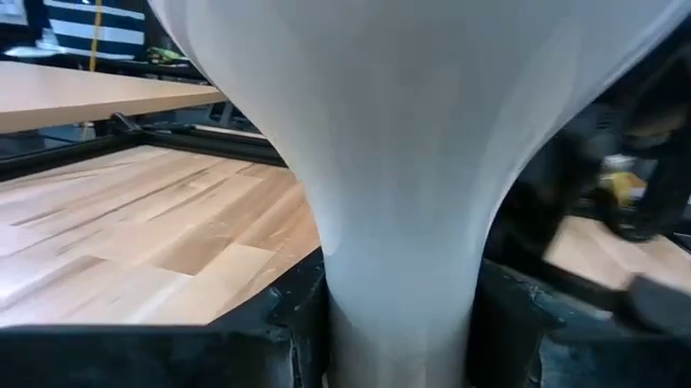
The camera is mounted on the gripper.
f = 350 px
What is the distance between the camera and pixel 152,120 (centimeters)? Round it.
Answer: 56cm
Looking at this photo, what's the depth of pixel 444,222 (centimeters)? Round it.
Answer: 6cm
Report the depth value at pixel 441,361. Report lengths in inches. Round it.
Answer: 3in
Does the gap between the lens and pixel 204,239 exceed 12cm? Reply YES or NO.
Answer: YES
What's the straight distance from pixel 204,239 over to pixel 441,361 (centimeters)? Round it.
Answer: 25cm
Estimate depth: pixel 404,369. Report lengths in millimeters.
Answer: 75mm
